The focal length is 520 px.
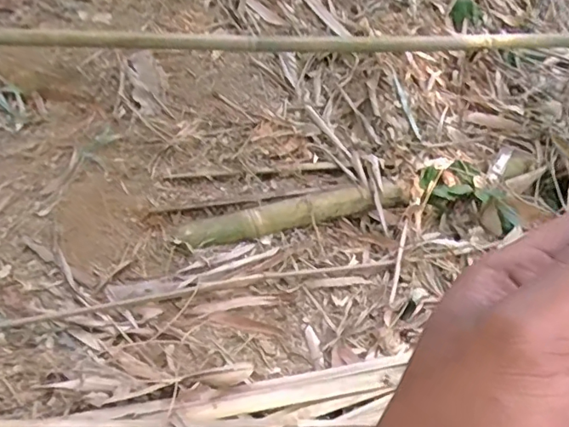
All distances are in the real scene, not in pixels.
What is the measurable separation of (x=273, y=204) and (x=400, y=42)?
49.8 centimetres

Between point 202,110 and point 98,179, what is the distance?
282 millimetres

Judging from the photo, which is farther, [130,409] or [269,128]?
[269,128]

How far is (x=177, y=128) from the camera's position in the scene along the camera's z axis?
117.7 centimetres

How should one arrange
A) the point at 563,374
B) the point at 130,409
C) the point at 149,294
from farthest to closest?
the point at 149,294 → the point at 130,409 → the point at 563,374

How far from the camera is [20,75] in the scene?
1.229 metres

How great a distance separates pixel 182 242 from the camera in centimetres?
104.8

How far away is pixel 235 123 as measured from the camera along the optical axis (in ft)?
3.968

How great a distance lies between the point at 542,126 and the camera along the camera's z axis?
4.314ft

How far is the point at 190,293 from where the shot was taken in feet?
3.217

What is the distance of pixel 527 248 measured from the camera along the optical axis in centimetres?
17.4

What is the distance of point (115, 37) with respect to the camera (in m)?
1.038

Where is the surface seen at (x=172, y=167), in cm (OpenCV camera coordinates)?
(-24.1, -9.8, 112.4)

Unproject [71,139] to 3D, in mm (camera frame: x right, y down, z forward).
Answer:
(-465, -161, 1154)

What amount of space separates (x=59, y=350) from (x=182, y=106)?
59.6 cm

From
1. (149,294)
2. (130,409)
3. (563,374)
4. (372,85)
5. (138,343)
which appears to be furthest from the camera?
(372,85)

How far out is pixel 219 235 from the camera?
1.101m

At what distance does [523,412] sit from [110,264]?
98.2cm

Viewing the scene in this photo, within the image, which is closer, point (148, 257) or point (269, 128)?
point (148, 257)

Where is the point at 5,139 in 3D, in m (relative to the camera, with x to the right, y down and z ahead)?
(-0.645, -0.172, 1.224)

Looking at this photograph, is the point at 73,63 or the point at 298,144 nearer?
the point at 298,144

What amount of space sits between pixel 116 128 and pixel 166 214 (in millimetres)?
270

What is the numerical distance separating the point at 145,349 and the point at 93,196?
0.345 metres
